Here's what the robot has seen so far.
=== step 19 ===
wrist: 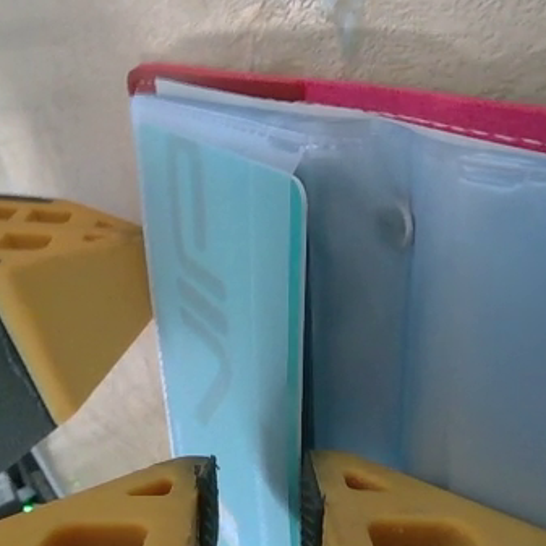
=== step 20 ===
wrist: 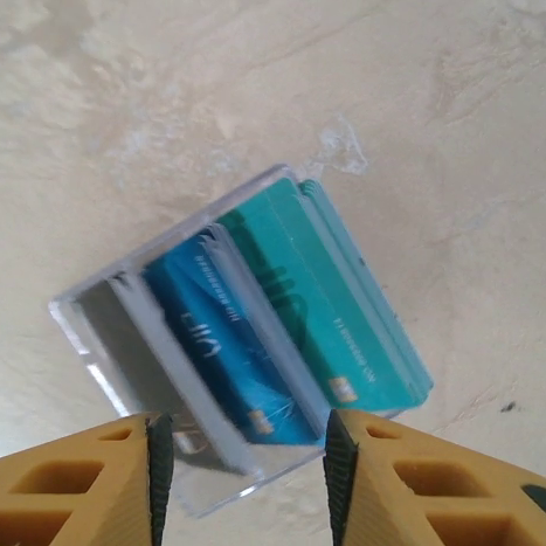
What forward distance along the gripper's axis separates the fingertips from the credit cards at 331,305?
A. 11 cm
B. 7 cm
B
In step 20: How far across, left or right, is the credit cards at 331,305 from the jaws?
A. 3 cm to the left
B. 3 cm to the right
B
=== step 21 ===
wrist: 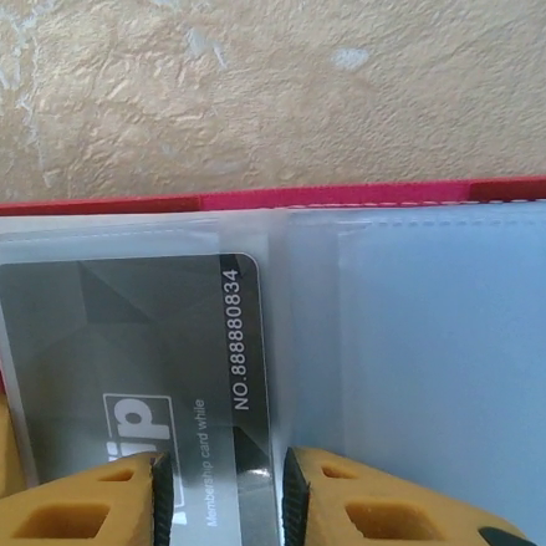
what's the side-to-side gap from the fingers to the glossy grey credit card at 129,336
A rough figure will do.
2 cm to the left
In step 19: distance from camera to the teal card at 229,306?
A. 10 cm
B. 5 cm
A
